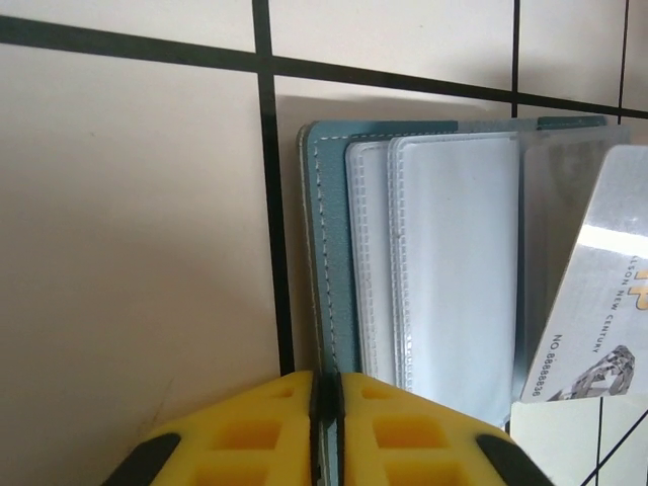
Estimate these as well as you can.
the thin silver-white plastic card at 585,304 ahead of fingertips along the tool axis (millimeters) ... 27
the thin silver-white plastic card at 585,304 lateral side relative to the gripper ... right
